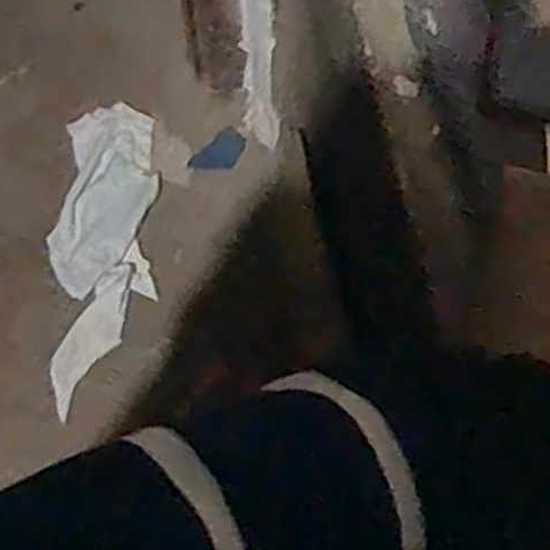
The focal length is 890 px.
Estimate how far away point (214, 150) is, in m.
1.07
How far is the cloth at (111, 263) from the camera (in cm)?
103.4
